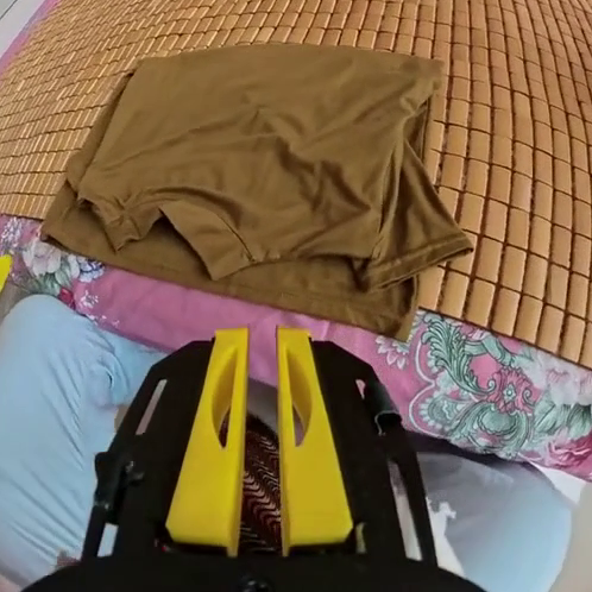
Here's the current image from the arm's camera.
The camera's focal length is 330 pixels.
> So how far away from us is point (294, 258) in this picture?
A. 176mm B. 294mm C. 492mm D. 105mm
B
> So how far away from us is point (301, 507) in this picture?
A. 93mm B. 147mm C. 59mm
C
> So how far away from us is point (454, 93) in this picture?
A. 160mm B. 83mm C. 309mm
C
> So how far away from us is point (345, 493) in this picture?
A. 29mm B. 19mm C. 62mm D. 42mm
C
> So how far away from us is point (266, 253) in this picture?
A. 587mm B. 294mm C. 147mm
B
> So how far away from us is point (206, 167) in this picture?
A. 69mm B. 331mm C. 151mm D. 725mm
B
